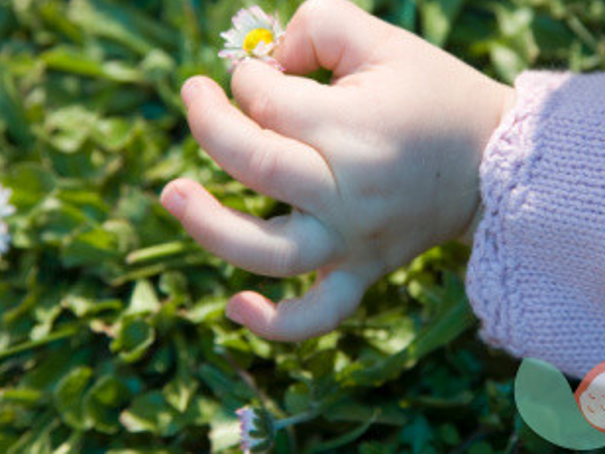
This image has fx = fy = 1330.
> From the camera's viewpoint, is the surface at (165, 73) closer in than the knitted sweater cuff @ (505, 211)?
no
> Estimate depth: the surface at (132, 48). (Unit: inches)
That's 16.4 inches.
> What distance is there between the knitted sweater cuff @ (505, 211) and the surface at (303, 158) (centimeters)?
Around 5.1 centimeters, point to point.
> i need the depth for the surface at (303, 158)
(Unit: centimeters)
The depth is 31.2 centimeters.
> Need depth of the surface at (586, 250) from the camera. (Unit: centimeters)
32.2 centimeters, roughly.
